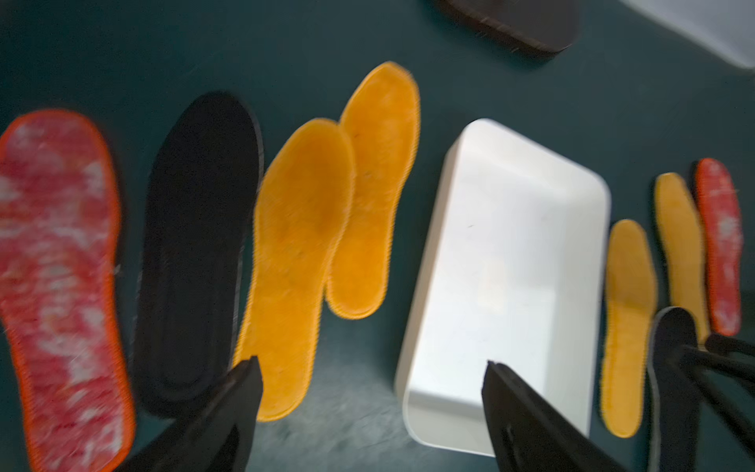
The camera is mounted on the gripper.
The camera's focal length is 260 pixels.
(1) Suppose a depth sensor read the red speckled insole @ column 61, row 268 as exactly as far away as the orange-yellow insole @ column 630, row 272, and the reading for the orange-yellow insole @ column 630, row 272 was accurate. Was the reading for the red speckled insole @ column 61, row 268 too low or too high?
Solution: Too high.
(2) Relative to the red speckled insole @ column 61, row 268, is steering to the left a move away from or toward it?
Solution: Toward.
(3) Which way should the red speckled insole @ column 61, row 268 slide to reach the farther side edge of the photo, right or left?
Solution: Right.
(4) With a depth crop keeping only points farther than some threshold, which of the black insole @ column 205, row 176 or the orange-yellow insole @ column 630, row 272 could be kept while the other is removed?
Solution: The orange-yellow insole.
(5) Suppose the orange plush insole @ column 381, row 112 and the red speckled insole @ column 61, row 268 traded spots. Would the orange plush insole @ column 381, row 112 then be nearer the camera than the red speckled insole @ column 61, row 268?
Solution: Yes.
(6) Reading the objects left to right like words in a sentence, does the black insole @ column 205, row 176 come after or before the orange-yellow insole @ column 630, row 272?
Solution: Before.
